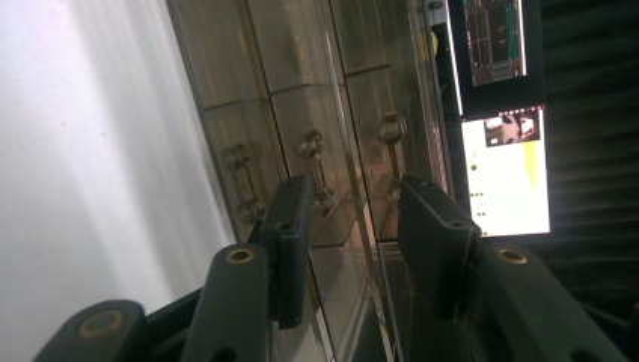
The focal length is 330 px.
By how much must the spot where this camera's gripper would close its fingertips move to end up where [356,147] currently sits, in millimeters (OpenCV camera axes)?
(4, -18, 2)

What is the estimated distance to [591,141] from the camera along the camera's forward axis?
1327 mm

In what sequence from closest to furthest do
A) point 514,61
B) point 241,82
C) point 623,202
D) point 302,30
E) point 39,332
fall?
point 39,332 < point 302,30 < point 241,82 < point 514,61 < point 623,202

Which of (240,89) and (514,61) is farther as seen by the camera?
(514,61)

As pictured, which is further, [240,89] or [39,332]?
[240,89]

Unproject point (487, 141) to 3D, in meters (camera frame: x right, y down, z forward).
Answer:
(0.619, -0.146, 1.200)

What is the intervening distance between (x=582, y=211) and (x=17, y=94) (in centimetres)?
178.5

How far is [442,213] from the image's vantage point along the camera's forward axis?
0.08 metres

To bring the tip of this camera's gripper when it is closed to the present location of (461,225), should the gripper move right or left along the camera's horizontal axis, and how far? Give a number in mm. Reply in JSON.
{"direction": "right", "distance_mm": 23}

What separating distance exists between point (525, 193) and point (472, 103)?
0.39m

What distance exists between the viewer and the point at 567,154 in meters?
1.36

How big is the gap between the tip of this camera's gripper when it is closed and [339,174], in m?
0.01

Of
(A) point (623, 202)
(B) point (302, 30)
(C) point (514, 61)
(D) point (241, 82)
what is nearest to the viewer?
(B) point (302, 30)

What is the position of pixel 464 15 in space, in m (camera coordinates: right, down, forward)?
(0.526, -0.595, 1.175)

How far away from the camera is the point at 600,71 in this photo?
1275 mm

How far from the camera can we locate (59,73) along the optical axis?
0.315 feet

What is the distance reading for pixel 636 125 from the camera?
1279mm

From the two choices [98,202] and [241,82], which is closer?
[98,202]

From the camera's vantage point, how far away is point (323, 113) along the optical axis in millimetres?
116

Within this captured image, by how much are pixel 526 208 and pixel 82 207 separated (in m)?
1.40

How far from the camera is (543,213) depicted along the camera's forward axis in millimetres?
1204

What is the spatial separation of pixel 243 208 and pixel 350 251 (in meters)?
0.05

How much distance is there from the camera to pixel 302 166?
5.00 inches

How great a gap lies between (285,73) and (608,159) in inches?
66.73

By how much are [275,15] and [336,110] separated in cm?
3.9

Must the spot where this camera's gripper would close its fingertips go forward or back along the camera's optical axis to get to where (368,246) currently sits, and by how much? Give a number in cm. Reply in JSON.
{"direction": "forward", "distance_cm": 1.9}

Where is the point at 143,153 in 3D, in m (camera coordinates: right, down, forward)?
(-0.065, -0.010, 0.121)
